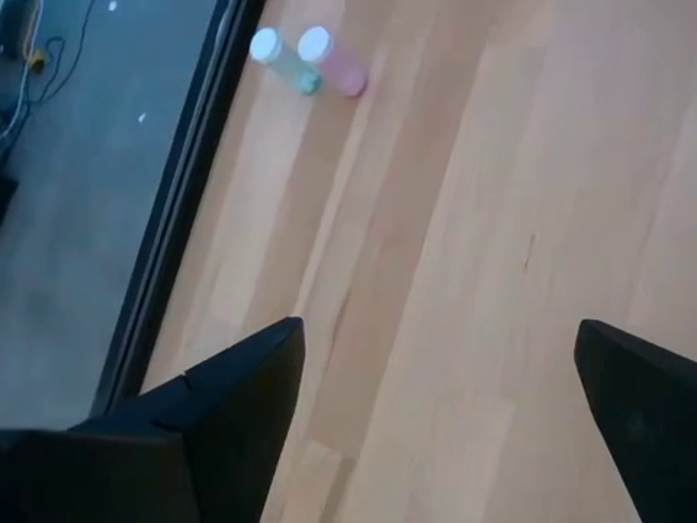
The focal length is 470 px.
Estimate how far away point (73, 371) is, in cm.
192.0
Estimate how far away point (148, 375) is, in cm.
44.6
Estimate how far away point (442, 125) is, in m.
0.35
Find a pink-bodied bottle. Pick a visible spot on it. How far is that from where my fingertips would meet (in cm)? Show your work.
Where the fingertips would meet: pixel (439, 348), depth: about 11.0 cm
Pink-bodied bottle: pixel (339, 66), depth: about 35.5 cm
Forward = object depth - fingertip depth = 35.5 - 11.0 = 24.5 cm
Right of the fingertips: about -5.3 cm
Down from the fingertips: about -17.1 cm
Total distance = sqrt(forward^2 + right^2 + down^2) = sqrt(24.5^2 + (-5.3)^2 + (-17.1)^2) = 30.3 cm
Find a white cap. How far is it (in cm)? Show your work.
Pixel: (315, 42)
Edges: (301, 57), (327, 32)
Size in pixels = sqrt((327 - 301)^2 + (57 - 32)^2) = 36 px
Real size: about 2.6 cm
Distance = focal length * real size / size in pixels = 470 * 2.6 / 36 = 33.9 cm
